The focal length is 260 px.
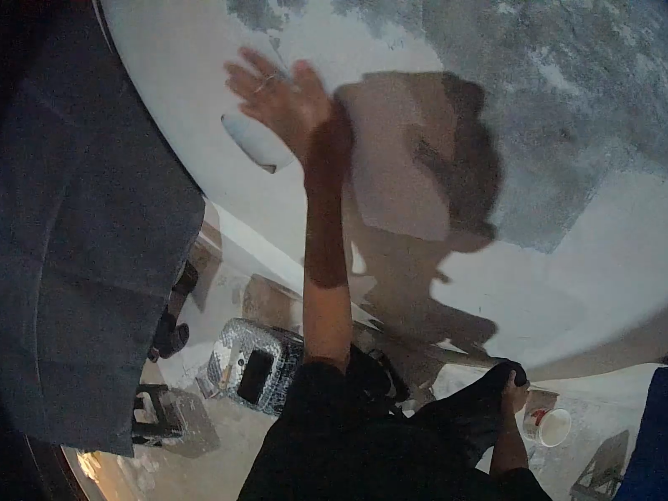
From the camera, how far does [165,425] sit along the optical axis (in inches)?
37.93

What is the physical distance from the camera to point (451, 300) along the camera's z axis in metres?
0.42

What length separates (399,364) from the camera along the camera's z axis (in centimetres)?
99.4

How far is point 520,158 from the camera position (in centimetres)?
15.3

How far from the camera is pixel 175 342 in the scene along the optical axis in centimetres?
128.6

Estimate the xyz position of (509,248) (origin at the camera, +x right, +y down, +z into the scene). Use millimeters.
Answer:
(198, -4, 244)

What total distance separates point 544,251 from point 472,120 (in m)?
0.17

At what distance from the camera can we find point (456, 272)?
1.137 ft

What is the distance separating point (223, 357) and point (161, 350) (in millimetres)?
926

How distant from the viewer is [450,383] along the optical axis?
92.8 cm

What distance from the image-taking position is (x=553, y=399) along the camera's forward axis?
74.2 centimetres

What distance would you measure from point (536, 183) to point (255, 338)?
2.689 feet

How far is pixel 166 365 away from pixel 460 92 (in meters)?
1.77

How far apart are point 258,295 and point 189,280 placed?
1.735ft

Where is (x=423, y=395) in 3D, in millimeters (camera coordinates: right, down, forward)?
(370, 630, 935)

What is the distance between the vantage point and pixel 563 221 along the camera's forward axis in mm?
167

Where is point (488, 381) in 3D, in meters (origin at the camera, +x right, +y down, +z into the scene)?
(0.432, 0.379, 0.571)
